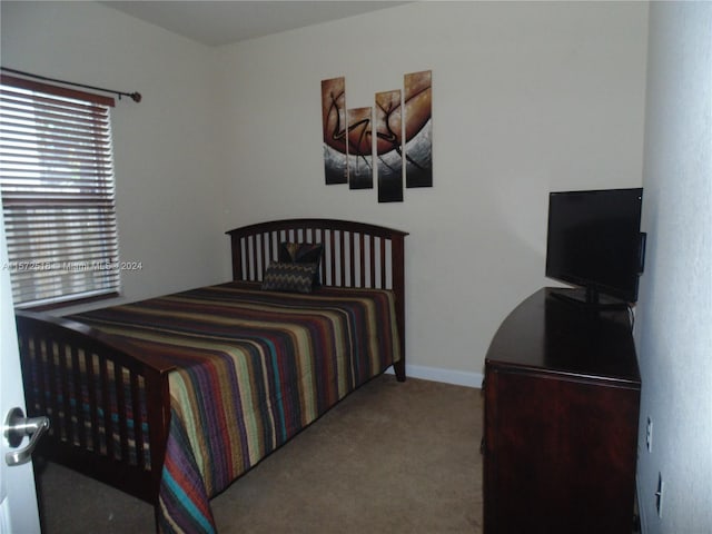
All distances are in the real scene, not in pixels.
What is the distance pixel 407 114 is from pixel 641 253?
6.15 feet

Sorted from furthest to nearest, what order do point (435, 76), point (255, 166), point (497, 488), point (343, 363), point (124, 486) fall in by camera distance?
point (255, 166)
point (435, 76)
point (343, 363)
point (124, 486)
point (497, 488)

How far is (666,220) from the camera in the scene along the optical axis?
140cm

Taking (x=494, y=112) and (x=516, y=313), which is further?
(x=494, y=112)

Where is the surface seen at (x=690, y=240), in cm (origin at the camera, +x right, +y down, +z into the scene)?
(74, -6, 104)

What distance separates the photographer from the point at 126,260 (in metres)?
3.27

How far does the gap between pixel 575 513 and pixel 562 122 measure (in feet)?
7.08

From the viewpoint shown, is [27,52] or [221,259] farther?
[221,259]

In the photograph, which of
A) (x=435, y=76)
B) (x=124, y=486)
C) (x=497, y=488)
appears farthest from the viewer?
(x=435, y=76)

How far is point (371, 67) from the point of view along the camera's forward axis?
3270mm

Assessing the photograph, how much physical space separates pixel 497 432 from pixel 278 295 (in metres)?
1.93

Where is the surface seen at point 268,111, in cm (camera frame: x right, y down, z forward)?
(-69, -123, 373)

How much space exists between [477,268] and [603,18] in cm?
156

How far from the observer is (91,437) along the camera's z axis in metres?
1.81

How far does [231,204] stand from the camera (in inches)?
158

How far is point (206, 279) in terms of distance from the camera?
398 cm

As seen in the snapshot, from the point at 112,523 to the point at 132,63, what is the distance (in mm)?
2868

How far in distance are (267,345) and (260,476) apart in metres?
0.63

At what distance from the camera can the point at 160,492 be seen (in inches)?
59.8

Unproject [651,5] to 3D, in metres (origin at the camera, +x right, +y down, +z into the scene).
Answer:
(1.46, -1.29, 2.32)

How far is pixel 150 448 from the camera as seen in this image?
5.19 feet

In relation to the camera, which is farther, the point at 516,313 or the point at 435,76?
the point at 435,76

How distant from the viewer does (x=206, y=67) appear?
3854 millimetres
